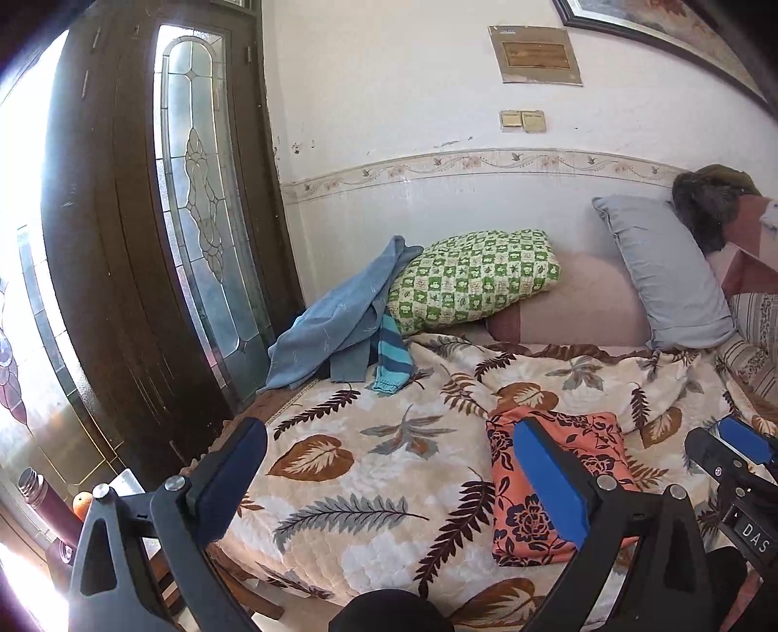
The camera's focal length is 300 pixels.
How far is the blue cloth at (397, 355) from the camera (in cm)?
77.6
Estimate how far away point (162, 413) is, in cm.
71.0
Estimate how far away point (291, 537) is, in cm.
36.1
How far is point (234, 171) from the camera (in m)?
0.94
